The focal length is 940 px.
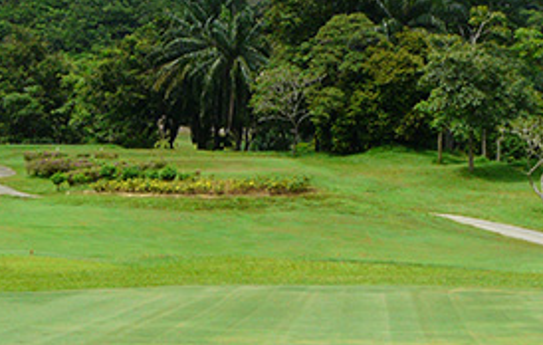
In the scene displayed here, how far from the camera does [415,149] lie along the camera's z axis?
7042 centimetres

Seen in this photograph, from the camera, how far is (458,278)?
2547cm

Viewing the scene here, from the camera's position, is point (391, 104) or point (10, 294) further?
point (391, 104)

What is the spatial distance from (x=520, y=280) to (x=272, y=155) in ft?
153

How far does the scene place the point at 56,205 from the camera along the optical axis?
4307 cm

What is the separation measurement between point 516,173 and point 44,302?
48982 millimetres

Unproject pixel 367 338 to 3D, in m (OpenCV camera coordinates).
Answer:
(1.20, 2.09, 12.24)

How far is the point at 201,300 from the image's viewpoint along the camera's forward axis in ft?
56.1

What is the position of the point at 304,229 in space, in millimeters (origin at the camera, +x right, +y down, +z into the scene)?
(1317, 2312, 39315)

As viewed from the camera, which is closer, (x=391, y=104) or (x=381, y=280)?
(x=381, y=280)

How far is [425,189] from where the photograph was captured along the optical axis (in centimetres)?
5521

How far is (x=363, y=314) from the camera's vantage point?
605 inches

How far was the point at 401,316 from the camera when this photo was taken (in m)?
15.1

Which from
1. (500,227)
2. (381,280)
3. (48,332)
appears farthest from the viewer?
(500,227)

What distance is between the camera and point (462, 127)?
58.9 m

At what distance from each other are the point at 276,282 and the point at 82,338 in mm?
11708

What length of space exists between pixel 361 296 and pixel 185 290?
3573 millimetres

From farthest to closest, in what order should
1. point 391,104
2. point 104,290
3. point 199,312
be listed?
point 391,104
point 104,290
point 199,312

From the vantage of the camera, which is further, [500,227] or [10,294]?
[500,227]

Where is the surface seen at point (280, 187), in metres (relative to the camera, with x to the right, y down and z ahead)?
(0.43, 0.74, 48.33)

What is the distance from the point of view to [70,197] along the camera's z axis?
155 ft

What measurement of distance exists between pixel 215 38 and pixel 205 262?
51.2 m

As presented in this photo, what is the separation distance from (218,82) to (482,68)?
1047 inches
